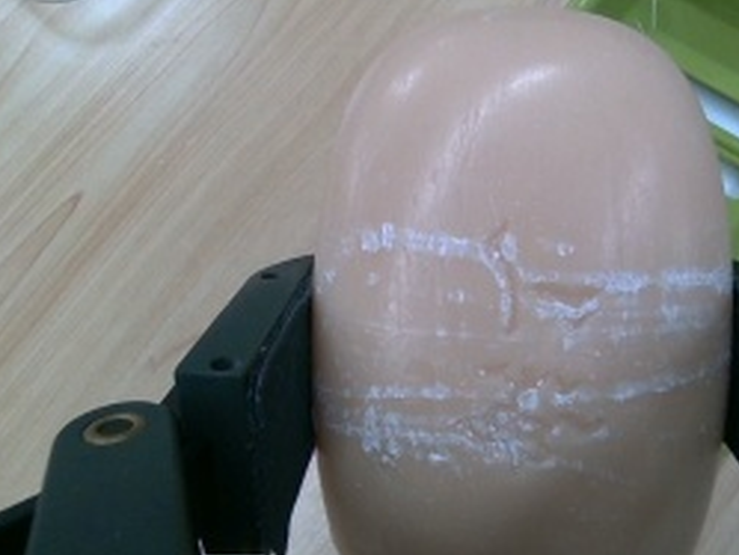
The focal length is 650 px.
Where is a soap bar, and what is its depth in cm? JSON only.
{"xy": [523, 274], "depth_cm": 6.9}
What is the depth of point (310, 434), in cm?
8.2
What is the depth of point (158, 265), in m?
0.199
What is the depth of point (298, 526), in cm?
17.8
